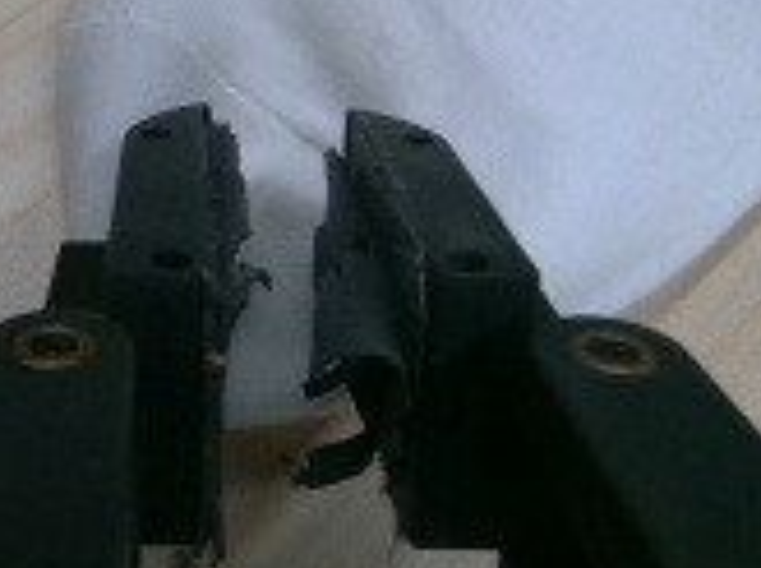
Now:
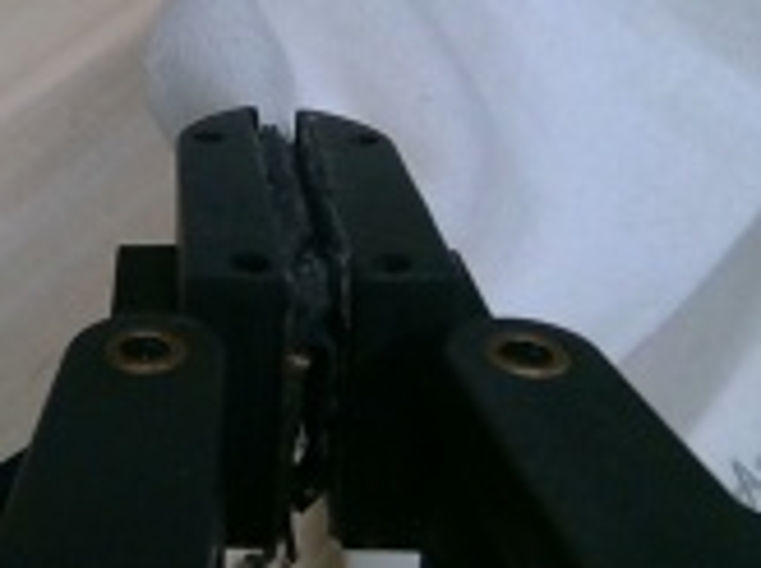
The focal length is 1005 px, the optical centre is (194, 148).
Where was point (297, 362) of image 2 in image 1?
on the gripper
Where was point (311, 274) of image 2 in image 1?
on the gripper
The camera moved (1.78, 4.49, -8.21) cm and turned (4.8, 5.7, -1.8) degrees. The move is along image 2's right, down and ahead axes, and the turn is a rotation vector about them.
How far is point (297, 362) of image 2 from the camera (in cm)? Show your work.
Same point in image 1: it moves with the camera, so can't triangulate
Depth by eye ≈ 8.1 cm
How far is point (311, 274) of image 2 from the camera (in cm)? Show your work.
Same point in image 1: it moves with the camera, so can't triangulate
Depth by eye ≈ 8.5 cm
